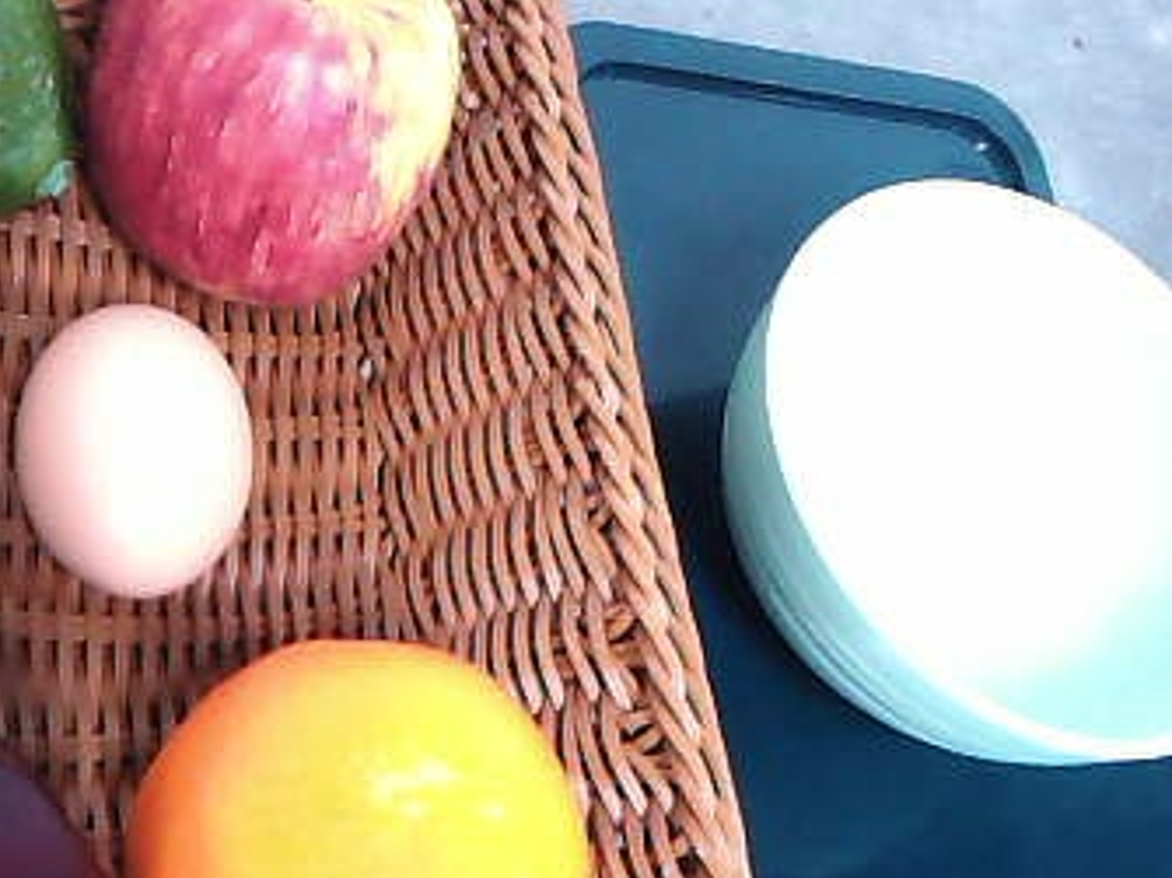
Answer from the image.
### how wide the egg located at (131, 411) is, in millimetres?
about 42 mm

